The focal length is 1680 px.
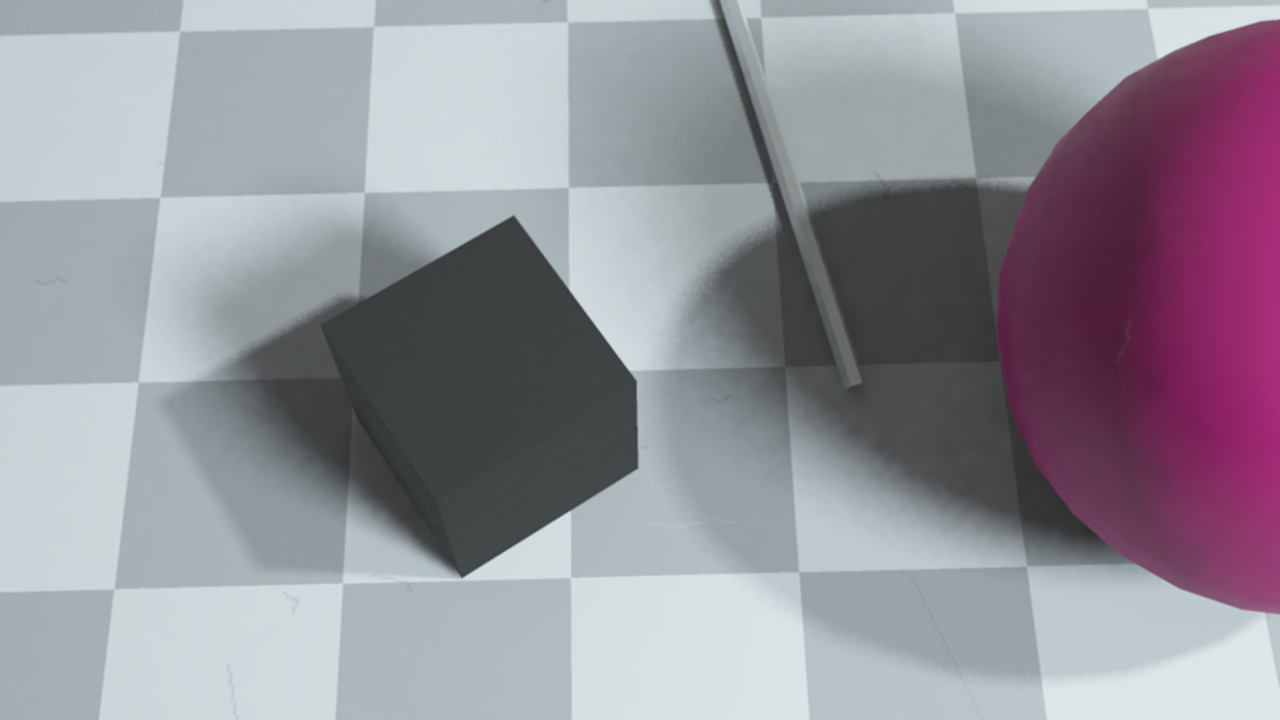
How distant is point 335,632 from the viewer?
231 mm

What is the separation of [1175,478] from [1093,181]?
0.035 m

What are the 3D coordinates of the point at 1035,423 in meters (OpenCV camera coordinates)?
(0.048, 0.008, 0.205)

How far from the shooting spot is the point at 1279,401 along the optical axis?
0.178 meters

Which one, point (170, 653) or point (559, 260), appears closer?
point (170, 653)

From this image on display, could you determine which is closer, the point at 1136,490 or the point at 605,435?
the point at 1136,490

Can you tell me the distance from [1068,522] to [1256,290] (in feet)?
0.221

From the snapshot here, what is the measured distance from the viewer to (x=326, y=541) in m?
0.237

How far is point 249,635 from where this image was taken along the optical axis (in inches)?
9.10

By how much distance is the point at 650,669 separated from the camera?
0.750 ft

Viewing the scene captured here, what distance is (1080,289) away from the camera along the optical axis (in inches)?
7.56

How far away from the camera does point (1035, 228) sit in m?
0.203

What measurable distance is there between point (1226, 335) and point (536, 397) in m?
0.084

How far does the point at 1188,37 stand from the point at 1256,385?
0.371 feet

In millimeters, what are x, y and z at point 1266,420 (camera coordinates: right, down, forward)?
(67, 6, 179)

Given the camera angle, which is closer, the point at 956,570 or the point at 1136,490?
the point at 1136,490

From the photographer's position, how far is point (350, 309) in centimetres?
21.9

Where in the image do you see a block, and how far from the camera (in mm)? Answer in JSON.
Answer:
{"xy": [488, 393], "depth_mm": 214}
